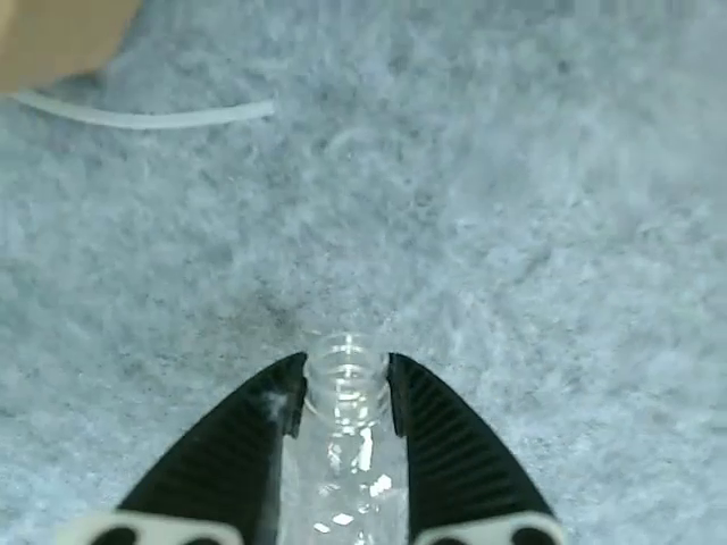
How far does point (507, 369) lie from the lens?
141 millimetres

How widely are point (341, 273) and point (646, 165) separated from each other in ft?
0.25

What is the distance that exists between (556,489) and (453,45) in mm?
131

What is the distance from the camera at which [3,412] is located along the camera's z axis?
0.17 m

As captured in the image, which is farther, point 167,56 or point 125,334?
point 125,334

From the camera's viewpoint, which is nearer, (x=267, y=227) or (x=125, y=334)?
(x=267, y=227)

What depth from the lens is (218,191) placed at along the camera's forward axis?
127mm

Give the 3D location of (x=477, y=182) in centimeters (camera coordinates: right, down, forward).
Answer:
(2.4, -2.1, 11.9)

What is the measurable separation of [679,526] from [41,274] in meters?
0.21

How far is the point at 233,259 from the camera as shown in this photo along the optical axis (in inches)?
5.33

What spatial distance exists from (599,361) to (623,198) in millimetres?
45

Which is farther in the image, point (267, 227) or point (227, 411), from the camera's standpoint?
point (267, 227)

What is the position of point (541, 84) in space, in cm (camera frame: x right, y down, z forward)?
(3.5, -4.0, 10.9)

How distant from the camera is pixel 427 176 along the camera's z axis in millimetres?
120

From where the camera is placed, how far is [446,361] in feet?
0.47

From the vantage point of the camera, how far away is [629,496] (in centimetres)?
15.6

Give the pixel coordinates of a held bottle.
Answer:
[343,392]

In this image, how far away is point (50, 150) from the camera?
0.13m
